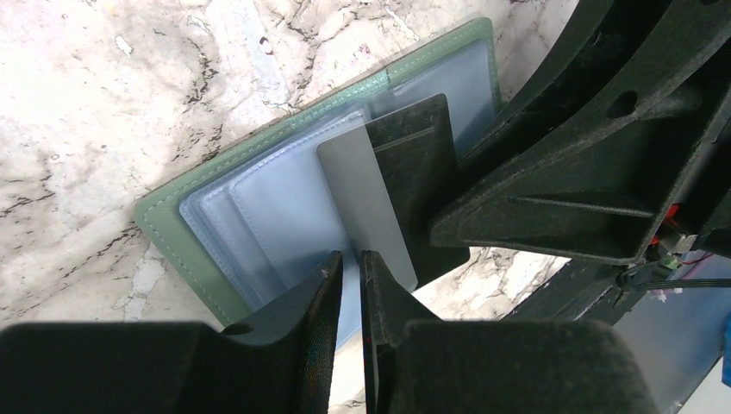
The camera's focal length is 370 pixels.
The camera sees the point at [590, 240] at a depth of 14.9 cm.
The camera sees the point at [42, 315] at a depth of 11.3 cm.
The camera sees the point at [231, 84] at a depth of 12.1 cm.
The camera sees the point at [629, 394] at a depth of 3.0 cm.
